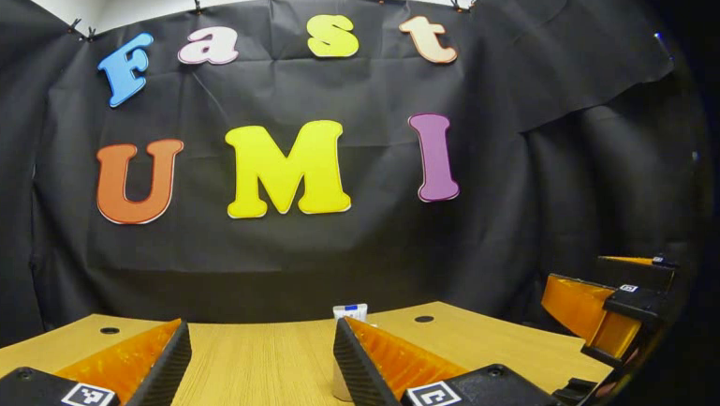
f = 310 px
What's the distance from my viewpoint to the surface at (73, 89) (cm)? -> About 44.3 centimetres
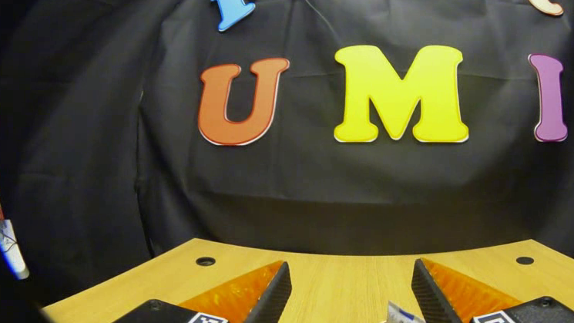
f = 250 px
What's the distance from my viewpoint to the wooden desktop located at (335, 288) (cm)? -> About 40.5 centimetres
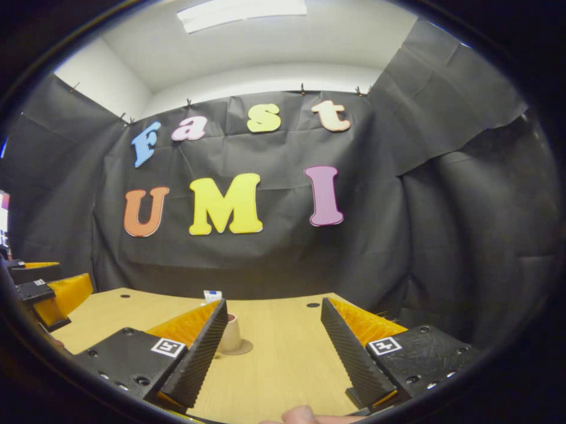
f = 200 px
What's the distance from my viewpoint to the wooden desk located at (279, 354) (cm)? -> About 31.4 centimetres
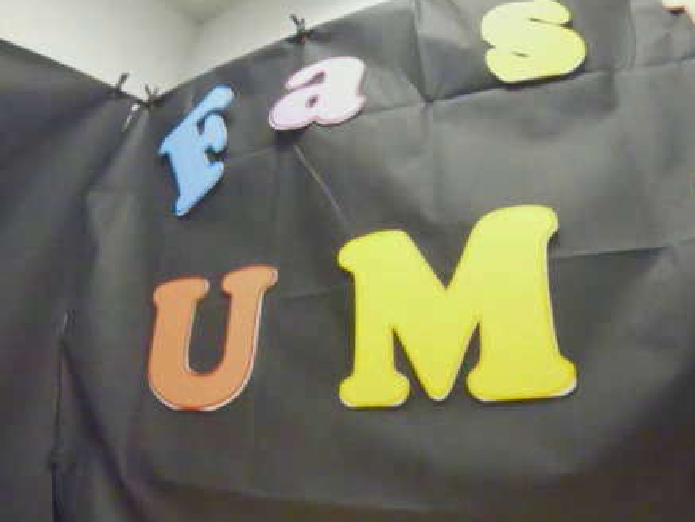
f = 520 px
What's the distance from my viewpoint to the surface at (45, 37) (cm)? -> About 158.7 centimetres
